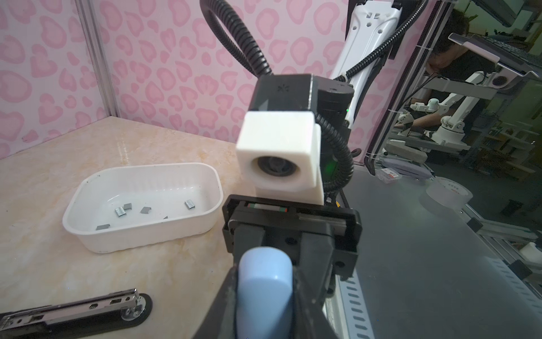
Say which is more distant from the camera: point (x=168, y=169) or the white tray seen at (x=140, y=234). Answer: point (x=168, y=169)
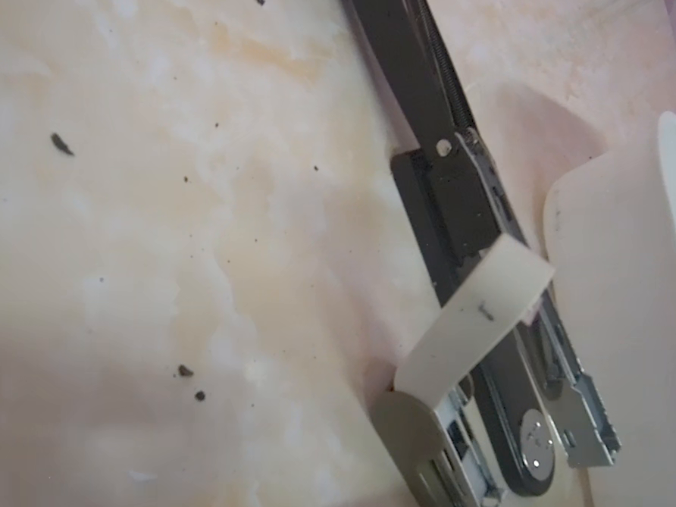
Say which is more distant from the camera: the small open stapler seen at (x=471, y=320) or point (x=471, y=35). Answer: point (x=471, y=35)
